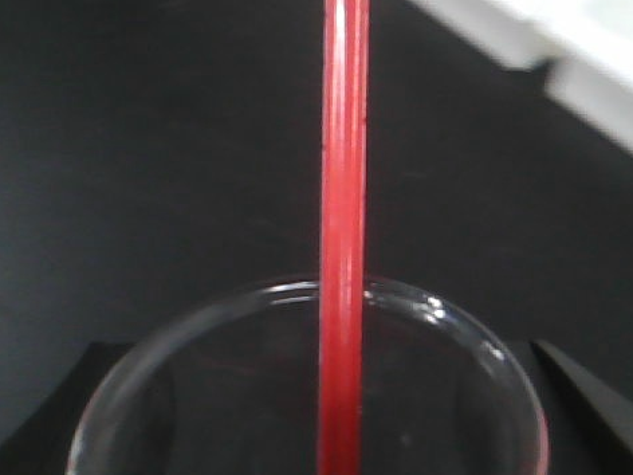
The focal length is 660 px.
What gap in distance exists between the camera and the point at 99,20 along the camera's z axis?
0.448 meters

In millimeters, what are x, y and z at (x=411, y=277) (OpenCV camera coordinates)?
(48, 20, 338)

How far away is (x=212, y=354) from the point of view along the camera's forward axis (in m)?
0.114

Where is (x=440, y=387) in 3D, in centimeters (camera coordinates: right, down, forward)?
(2.0, 2.4, 11.0)

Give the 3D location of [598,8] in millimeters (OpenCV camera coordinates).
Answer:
(165, -134, 387)

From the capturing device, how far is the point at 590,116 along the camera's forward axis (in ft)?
1.331

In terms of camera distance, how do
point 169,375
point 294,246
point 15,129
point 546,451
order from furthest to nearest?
1. point 15,129
2. point 294,246
3. point 169,375
4. point 546,451

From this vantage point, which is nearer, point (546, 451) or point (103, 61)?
point (546, 451)

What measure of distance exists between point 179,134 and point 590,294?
0.243m

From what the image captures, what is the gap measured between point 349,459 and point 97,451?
1.46 inches

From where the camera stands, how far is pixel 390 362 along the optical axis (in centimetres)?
11.5

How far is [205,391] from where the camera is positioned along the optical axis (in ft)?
0.382

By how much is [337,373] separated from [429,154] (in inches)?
12.63

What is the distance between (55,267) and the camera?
0.313 meters

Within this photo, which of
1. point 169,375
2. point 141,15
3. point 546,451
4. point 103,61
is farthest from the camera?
point 141,15

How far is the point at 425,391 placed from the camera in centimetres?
11.3

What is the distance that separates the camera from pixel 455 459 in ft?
0.349

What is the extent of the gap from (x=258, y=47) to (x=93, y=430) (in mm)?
396

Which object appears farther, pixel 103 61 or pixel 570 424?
pixel 103 61

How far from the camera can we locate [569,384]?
0.093 m

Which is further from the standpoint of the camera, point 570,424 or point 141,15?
point 141,15

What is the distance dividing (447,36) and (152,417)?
442 millimetres

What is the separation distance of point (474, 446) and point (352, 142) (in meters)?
0.049
